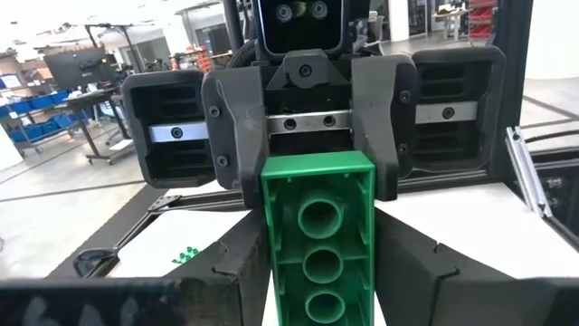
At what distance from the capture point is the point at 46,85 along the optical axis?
4450mm

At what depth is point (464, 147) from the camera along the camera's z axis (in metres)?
0.158

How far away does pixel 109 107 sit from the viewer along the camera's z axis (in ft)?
14.837

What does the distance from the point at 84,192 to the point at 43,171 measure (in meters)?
1.898

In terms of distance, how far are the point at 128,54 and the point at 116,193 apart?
263.0cm

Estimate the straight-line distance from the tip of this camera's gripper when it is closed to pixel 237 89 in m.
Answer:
0.068

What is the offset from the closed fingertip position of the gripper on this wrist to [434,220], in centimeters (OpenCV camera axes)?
(22.2, 7.0, 36.4)

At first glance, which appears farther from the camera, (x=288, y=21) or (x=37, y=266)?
(x=37, y=266)

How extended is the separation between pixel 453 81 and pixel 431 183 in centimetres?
44.8

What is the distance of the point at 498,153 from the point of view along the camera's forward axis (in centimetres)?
51.0

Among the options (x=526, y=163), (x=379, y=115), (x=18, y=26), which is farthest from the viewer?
(x=18, y=26)

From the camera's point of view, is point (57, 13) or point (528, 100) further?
point (57, 13)

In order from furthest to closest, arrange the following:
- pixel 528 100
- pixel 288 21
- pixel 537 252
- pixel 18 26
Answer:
pixel 18 26
pixel 528 100
pixel 537 252
pixel 288 21

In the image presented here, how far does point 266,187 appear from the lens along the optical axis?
0.086 metres

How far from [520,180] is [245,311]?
0.559 m

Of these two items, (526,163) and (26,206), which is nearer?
(526,163)

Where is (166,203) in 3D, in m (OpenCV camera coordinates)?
(-0.297, 0.089, 0.693)

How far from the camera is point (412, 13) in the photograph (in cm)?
472.0

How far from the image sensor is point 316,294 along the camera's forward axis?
9.4cm

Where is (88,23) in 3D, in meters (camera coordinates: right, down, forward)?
(-3.060, -2.140, 4.345)

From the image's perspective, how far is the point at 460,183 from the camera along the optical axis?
0.543 m

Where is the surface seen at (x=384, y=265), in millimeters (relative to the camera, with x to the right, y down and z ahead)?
(26, 28, 81)

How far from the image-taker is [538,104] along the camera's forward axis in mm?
2936

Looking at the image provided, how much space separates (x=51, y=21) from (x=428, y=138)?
5798 millimetres

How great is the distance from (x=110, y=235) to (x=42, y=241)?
2.429 ft

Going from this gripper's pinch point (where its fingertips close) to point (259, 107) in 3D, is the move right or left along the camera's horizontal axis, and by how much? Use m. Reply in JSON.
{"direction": "left", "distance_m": 0.025}

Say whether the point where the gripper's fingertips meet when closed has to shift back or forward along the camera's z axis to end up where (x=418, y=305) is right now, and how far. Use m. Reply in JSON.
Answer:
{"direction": "back", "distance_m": 0.045}
